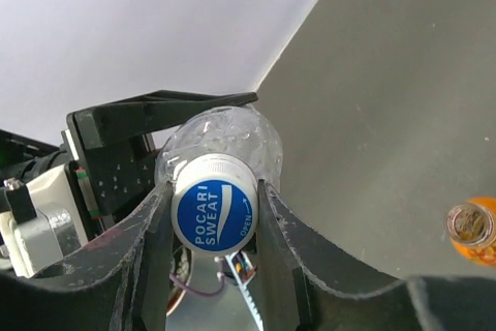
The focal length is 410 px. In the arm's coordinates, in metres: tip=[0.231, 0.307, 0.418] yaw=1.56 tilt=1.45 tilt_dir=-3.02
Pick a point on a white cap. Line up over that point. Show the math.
White cap: pixel (214, 201)
Going straight down, the gripper lands at: (217, 189)
Error right in the picture ≈ 0.011 m
Error up in the picture ≈ -0.010 m
Picture right, in the arm's axes = (cos(yaw), sin(yaw)) = (cos(1.56), sin(1.56)) = (0.011, 1.000)
Picture up, in the arm's axes = (-sin(yaw), cos(yaw)) = (-1.000, 0.011)
Move = error right × picture right + error up × picture up = 0.011 × (0.011, 1.000) + (-0.010) × (-1.000, 0.011) = (0.010, 0.011) m
Target = tip + move = (0.231, 0.307) + (0.010, 0.011) = (0.241, 0.318) m
Distance to move = √(0.010² + 0.011²) = 0.015 m
Already lined up (within 0.02 m)? 0.015 < 0.02, so yes
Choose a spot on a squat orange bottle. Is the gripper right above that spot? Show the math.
Squat orange bottle: pixel (492, 234)
Going straight down, the gripper lands at: (217, 189)
Error right in the picture ≈ 0.010 m
Error up in the picture ≈ 0.039 m (measured parallel to the ground, though from here the point appears below the landing spot)
Picture right, in the arm's axes = (cos(yaw), sin(yaw)) = (cos(1.56), sin(1.56)) = (0.011, 1.000)
Picture up, in the arm's axes = (-sin(yaw), cos(yaw)) = (-1.000, 0.011)
Move = error right × picture right + error up × picture up = 0.010 × (0.011, 1.000) + 0.039 × (-1.000, 0.011) = (-0.039, 0.010) m
Target = tip + move = (0.231, 0.307) + (-0.039, 0.010) = (0.192, 0.317) m
Distance to move = √((-0.039)² + 0.010²) = 0.040 m
Lined up (within 0.02 m)? 0.040 ≥ 0.02, so no
